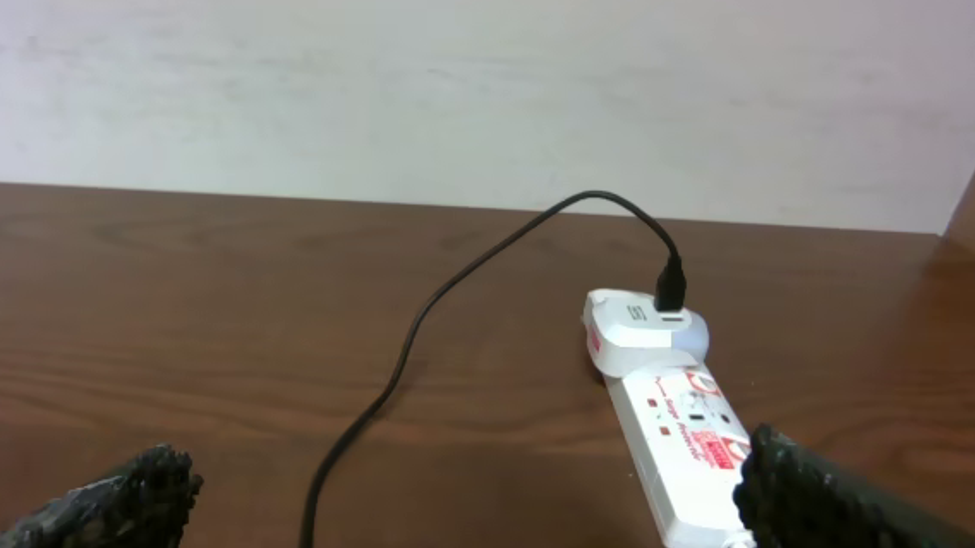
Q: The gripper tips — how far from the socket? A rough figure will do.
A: 24 cm
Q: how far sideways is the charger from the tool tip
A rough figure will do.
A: right: 14 cm
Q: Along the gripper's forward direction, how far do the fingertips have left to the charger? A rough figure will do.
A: 25 cm
